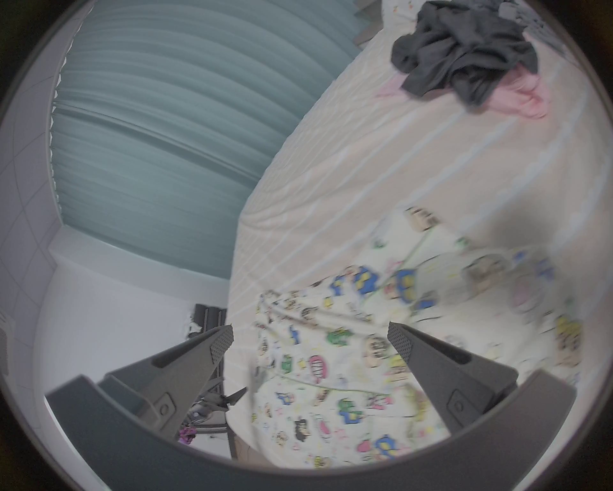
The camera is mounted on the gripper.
The photo places the spot at (x=162, y=218) at a depth of 1349 millimetres.
A string stretched from the spot at (x=380, y=188) to the spot at (x=311, y=134) would measure 511 millimetres.
In camera coordinates, the spot at (x=380, y=188) has a depth of 262 millimetres.
A string stretched from the spot at (x=162, y=218) to the spot at (x=216, y=281) would measure 1157 millimetres.
